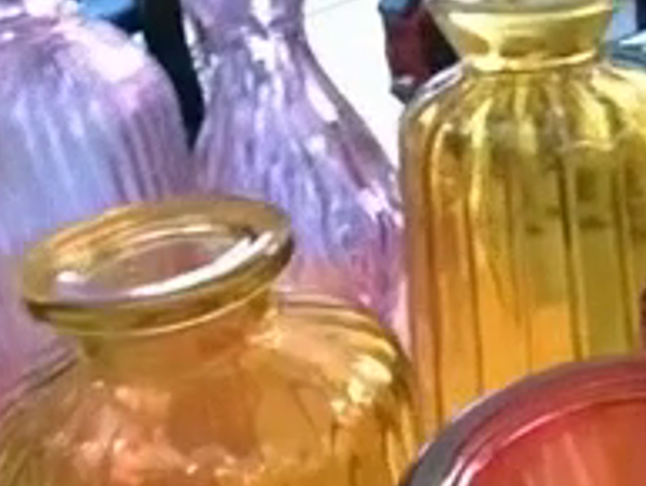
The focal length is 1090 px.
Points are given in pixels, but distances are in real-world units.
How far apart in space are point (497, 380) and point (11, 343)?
0.114 metres

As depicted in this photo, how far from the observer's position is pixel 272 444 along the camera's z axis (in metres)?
0.146

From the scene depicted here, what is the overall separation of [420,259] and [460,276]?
12 mm

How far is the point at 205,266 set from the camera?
149 mm

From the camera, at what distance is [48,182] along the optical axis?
251mm

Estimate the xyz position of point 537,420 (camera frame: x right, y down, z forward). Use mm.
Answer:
(18, 14, 87)

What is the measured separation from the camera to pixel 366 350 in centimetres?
15.9

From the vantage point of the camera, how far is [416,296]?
0.711 feet

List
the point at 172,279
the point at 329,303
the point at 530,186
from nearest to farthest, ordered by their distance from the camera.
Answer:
the point at 172,279 < the point at 329,303 < the point at 530,186

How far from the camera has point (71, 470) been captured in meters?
0.147

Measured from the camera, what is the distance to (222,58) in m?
0.287

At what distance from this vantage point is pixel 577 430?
0.088 m

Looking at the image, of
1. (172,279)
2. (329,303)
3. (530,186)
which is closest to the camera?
(172,279)

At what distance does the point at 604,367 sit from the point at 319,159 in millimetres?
198

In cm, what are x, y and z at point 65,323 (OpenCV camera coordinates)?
(-3.1, 1.1, 14.5)

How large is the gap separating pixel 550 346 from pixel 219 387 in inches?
2.93

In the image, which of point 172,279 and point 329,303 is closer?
point 172,279

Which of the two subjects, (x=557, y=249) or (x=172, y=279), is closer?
(x=172, y=279)

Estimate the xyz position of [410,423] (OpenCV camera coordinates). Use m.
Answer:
(0.013, 0.027, 0.162)

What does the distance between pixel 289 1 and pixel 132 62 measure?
0.045 m

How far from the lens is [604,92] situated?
19.5 cm

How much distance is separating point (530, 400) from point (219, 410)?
0.219 ft
